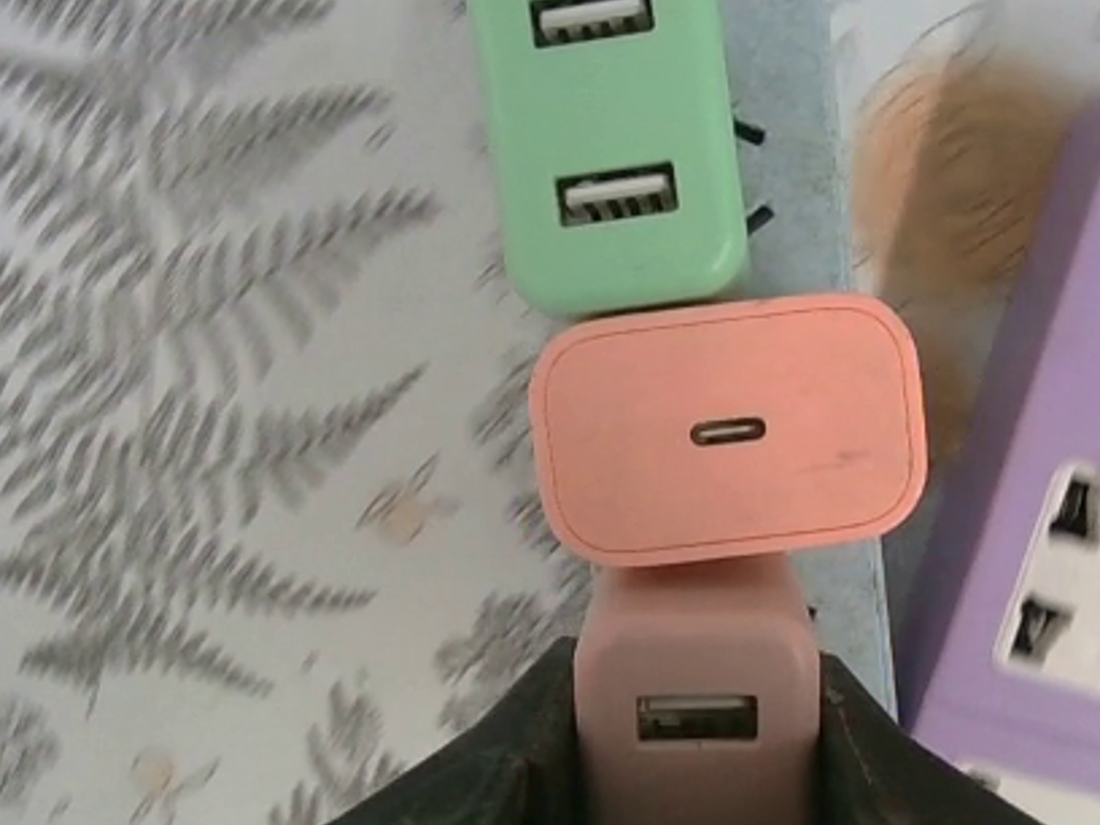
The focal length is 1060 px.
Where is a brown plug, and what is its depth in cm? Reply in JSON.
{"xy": [696, 818], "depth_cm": 11.2}
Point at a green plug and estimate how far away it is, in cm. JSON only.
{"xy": [613, 106], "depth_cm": 10.7}
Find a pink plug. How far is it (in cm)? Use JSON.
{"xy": [729, 427], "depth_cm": 11.5}
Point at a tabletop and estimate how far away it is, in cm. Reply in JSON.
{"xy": [165, 292], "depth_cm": 19.1}
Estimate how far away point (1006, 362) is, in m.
0.171
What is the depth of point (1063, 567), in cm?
16.2
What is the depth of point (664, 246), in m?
0.109
